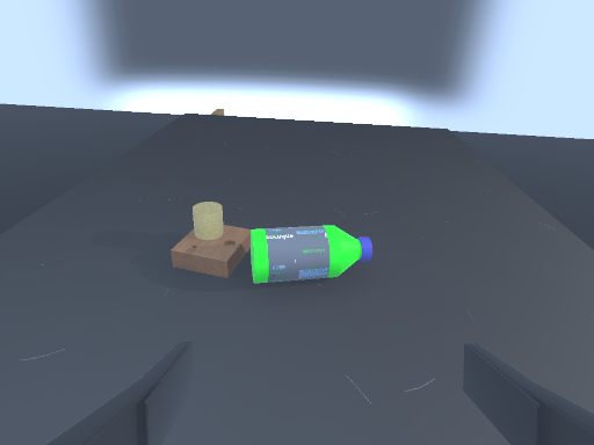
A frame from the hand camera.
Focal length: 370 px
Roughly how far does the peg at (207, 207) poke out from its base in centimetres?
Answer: 3.7 centimeters.
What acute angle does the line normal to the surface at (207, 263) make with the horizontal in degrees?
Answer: 1°.
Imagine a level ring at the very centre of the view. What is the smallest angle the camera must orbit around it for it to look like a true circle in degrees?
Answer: 62°.
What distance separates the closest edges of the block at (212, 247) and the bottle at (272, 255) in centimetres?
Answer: 1.4 centimeters.
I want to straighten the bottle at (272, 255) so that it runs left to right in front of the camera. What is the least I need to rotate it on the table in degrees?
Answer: 11°.
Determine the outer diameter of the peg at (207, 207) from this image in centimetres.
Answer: 3.7 centimeters.
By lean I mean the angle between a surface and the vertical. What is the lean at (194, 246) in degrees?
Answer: 90°.
